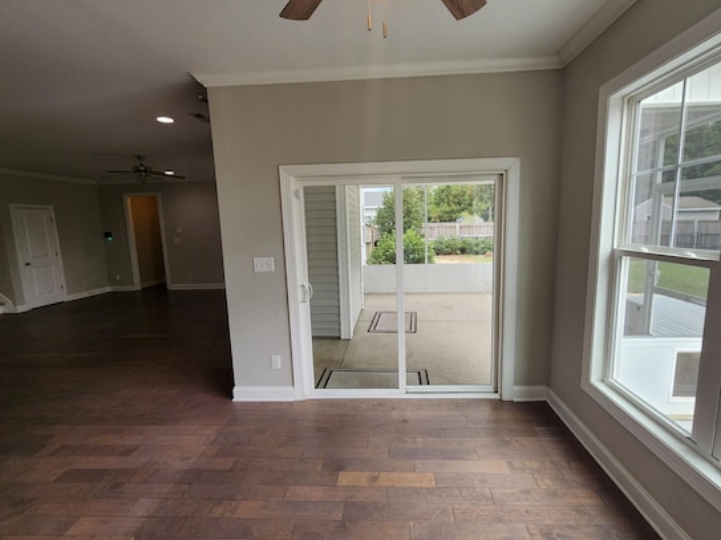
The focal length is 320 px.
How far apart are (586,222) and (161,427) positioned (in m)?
3.49

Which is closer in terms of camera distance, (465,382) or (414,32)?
(414,32)

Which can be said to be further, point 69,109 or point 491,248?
point 69,109

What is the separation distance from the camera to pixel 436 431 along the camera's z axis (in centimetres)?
236

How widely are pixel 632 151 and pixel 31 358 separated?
20.6ft

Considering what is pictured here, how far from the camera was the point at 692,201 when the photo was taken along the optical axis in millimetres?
1385

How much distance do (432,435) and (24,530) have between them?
2322mm

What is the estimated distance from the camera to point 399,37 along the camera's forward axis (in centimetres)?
207

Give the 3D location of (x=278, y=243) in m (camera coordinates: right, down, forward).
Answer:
(-0.67, -0.22, 2.77)

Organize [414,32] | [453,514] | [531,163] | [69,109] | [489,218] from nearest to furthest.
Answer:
[453,514]
[414,32]
[531,163]
[489,218]
[69,109]

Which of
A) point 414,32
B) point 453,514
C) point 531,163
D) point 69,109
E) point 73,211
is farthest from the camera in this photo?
point 73,211

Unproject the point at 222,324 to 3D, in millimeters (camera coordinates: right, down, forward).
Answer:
(-2204, 889, 5448)

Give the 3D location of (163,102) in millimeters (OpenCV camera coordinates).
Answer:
(-1845, -1591, 3249)

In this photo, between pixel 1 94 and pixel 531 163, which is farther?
pixel 1 94

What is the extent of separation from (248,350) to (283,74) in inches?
89.4

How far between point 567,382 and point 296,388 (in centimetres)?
222

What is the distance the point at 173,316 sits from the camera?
6.01 m

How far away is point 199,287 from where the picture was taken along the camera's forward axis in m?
8.47

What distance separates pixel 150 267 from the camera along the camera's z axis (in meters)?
9.06

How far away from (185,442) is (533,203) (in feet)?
10.4

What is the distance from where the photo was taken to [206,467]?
2.17 metres

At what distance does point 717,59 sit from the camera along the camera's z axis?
1.27 meters

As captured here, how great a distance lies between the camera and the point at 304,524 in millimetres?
1683
